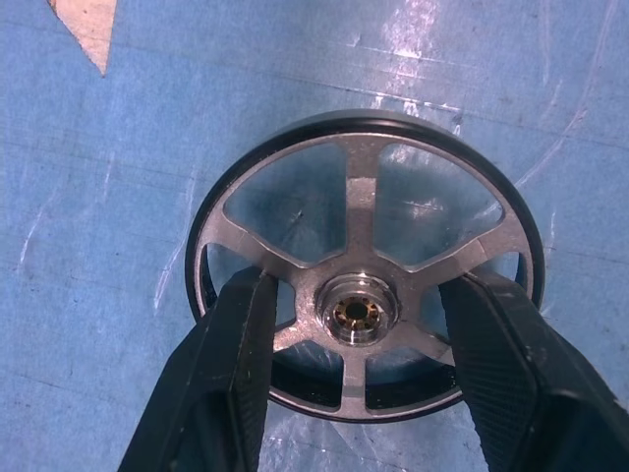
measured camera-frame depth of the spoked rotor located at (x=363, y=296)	9 centimeters
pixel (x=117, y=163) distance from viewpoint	12 centimeters
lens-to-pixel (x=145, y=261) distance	12 centimeters
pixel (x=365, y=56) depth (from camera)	11 centimeters
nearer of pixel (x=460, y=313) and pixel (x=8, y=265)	pixel (x=460, y=313)
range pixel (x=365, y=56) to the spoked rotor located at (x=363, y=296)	7 centimeters
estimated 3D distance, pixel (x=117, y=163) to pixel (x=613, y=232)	15 centimeters
